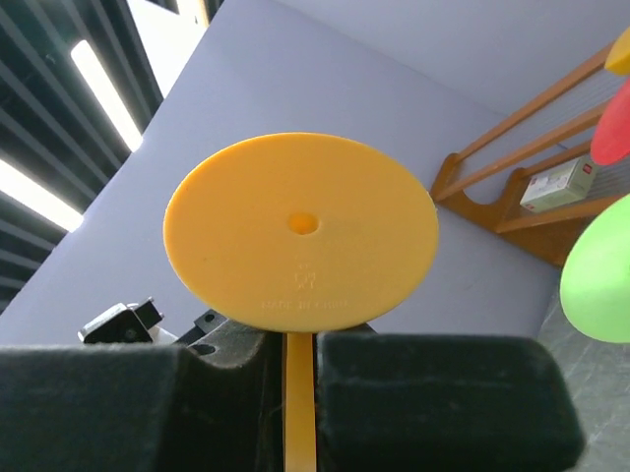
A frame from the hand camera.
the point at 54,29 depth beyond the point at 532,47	1543 mm
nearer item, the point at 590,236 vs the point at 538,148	The point at 590,236
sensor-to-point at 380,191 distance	112 mm
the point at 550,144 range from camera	414 mm
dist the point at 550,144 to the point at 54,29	2760 mm
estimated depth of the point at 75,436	29 mm
